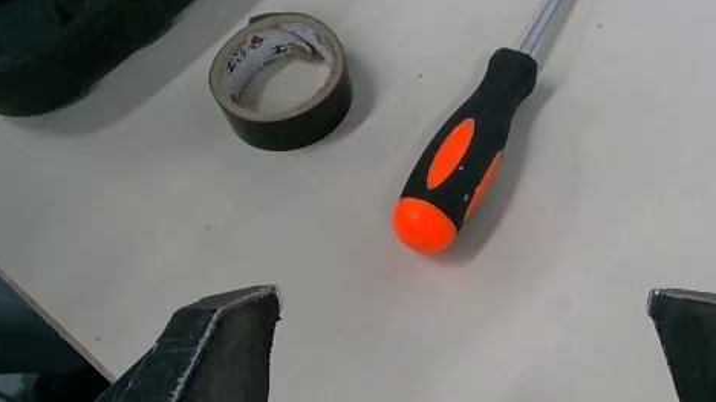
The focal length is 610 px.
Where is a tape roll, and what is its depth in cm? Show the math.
Pixel: (273, 38)
Edge pixels: (224, 109), (342, 50)
Apparent size = √((342 − 224)² + (109 − 50)²) = 132 px
True size ≈ 4.9 cm
Distance = focal length × true size ÷ apparent size = 610 × 4.9 ÷ 132 = 22.6 cm
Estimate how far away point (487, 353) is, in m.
0.194
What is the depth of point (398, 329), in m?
0.198
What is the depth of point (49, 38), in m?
0.227
